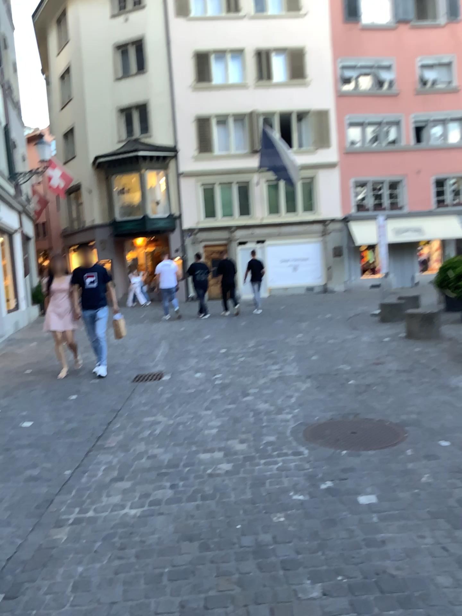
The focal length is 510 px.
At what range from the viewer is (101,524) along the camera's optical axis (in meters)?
2.64

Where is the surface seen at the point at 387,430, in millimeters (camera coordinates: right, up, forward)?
(1122, -923, 3635)

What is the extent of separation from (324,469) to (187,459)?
0.93 m

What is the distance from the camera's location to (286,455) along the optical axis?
3.35 m

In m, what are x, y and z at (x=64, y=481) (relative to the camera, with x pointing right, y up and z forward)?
(-1.04, -1.14, 3.23)

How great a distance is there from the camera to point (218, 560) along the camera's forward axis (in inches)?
87.4

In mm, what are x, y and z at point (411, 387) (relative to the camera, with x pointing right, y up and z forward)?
(1641, -779, 4609)

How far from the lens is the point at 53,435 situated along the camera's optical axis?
414 cm

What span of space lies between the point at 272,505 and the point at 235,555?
1.53 feet

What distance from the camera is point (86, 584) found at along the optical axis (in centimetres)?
214

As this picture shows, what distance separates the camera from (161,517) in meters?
2.65

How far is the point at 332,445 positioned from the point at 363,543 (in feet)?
4.01

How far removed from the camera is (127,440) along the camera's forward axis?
3.93 meters

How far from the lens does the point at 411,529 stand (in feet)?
7.64

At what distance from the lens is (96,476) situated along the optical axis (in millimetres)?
3270
